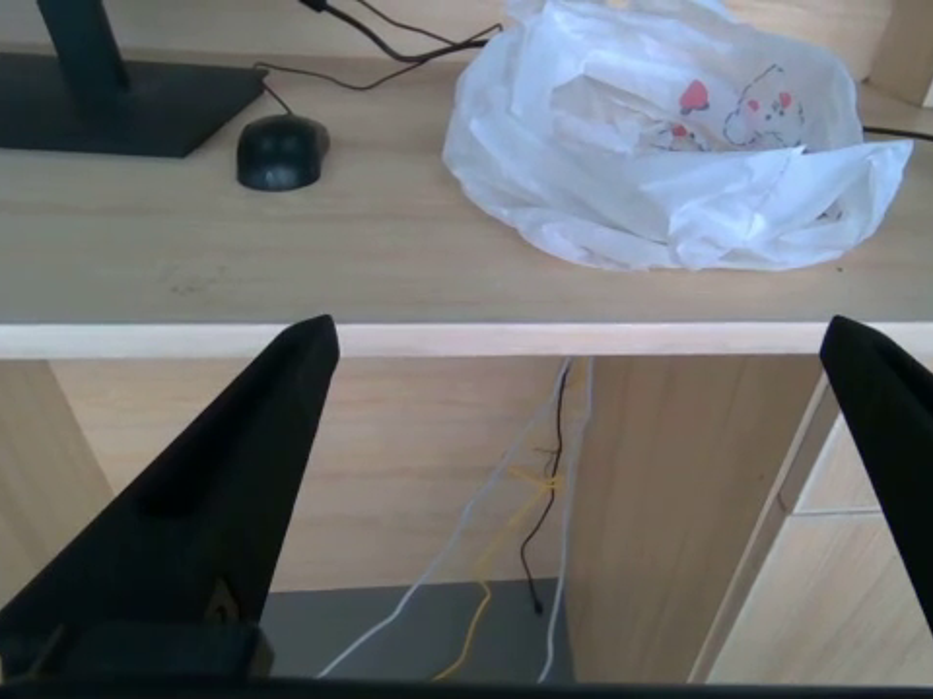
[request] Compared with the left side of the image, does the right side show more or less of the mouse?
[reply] less
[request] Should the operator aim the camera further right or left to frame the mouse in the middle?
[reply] left
